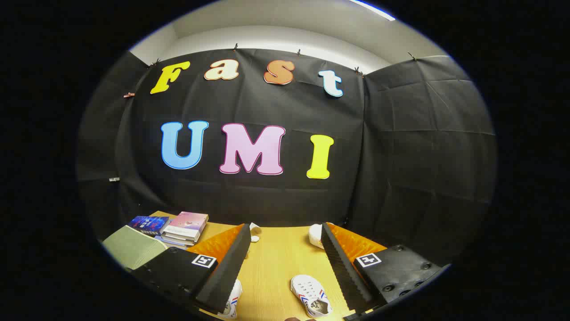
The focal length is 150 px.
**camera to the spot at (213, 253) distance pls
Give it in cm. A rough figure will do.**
8 cm

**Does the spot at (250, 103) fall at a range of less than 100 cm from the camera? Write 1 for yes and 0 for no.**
1

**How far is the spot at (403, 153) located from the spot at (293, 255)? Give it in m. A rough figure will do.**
0.84 m

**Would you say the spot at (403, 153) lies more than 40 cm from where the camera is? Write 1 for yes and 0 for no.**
1

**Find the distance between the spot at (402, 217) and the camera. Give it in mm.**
595 mm

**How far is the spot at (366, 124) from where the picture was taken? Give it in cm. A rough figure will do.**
95 cm

